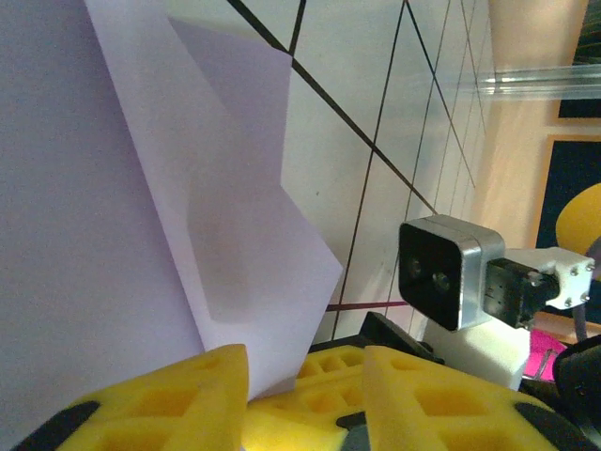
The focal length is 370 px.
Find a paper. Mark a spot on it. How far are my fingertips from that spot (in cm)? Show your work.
Where the fingertips would meet: pixel (304, 363), depth: about 9.4 cm
Paper: pixel (203, 93), depth: about 11.1 cm
Ahead = object depth - fingertip depth = 11.1 - 9.4 = 1.7 cm
Right of the fingertips: about -3.0 cm
Down from the fingertips: about -7.4 cm
Straight-line distance = sqrt(ahead^2 + right^2 + down^2) = sqrt(1.7^2 + (-3.0)^2 + (-7.4)^2) = 8.2 cm
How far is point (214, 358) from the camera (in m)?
0.082
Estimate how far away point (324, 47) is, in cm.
16.4
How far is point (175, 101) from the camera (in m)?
0.103
